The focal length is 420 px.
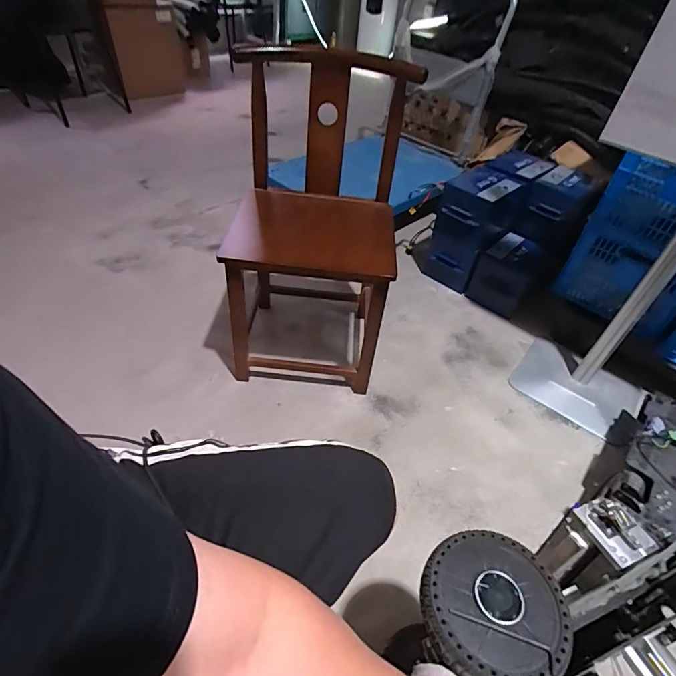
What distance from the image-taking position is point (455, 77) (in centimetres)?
212.6

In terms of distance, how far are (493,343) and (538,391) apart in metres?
0.220

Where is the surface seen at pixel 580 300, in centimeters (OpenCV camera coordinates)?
(79.4, -12.1, 137.7)

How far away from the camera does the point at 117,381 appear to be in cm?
117.3

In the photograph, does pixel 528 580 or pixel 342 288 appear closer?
pixel 528 580

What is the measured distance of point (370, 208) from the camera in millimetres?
1183

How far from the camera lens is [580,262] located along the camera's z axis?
1.337 m

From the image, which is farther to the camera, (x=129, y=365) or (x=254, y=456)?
(x=129, y=365)

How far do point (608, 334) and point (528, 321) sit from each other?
35.1 centimetres

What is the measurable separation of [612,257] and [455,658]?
48.55 inches

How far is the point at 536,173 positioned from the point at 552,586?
1.534 m

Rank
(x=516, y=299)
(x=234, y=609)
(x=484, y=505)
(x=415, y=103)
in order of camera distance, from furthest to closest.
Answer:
1. (x=415, y=103)
2. (x=516, y=299)
3. (x=484, y=505)
4. (x=234, y=609)

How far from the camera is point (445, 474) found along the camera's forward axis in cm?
104.7

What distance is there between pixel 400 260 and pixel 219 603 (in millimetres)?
1583

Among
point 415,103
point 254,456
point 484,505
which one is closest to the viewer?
point 254,456

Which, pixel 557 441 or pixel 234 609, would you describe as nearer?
pixel 234 609

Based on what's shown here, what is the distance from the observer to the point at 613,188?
118.8cm

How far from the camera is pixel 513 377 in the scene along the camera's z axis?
1.310m

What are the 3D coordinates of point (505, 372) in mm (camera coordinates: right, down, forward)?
(526, 108, 1324)

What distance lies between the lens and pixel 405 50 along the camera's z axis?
88.67 inches

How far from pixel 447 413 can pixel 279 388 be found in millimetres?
482

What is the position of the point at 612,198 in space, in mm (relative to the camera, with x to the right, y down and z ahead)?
(785, -399, 1205)

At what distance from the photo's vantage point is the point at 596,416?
47.84 inches
